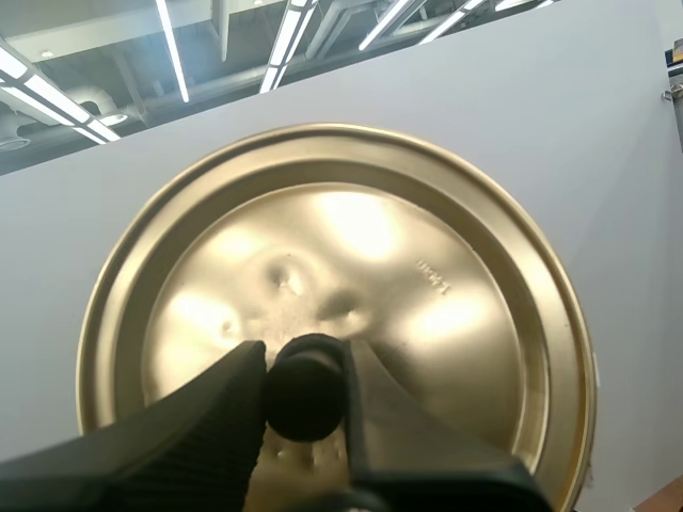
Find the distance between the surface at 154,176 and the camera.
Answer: approx. 40.6 cm
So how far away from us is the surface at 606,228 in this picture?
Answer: approx. 60.4 cm
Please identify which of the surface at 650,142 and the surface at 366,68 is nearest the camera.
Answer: the surface at 366,68
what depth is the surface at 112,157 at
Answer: approx. 39.3 cm
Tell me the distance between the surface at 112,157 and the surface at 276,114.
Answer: approx. 16.8 cm
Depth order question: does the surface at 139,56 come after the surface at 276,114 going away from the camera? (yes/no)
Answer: yes
